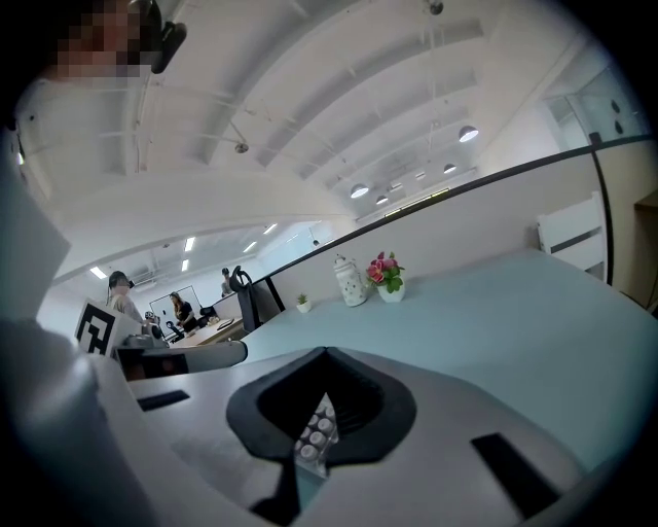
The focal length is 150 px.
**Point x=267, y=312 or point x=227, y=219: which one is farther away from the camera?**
point x=227, y=219

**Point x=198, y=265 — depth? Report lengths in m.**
4.27 metres

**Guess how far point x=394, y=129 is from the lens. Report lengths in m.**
3.13 metres

